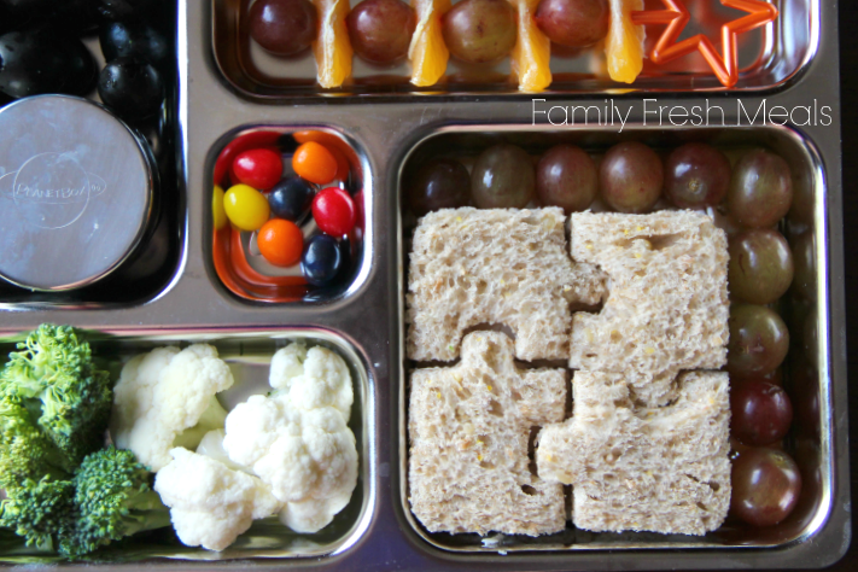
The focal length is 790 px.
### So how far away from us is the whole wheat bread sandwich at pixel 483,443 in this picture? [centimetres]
22.4cm

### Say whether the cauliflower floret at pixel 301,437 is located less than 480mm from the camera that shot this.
Yes

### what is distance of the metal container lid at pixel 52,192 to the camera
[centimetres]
22.3cm

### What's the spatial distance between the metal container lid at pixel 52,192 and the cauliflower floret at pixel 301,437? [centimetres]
9.9cm

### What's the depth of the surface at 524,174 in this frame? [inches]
9.4in

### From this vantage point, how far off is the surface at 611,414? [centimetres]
22.4cm

